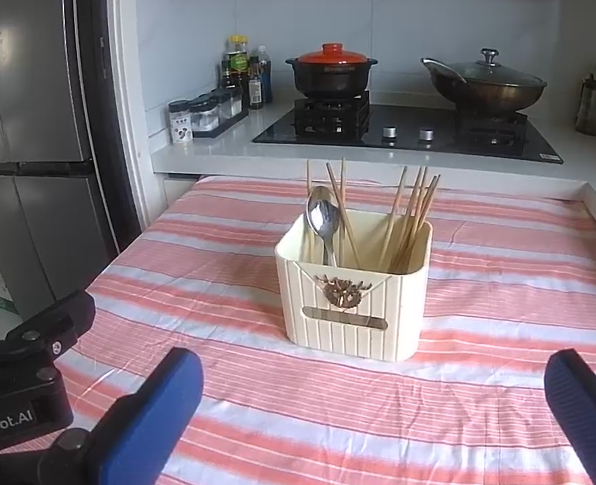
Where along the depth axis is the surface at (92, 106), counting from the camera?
35 in
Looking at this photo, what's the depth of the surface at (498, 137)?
36 in
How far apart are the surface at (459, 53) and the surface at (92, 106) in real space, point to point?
42 in
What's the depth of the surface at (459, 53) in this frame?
45 in
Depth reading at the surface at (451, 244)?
25 in
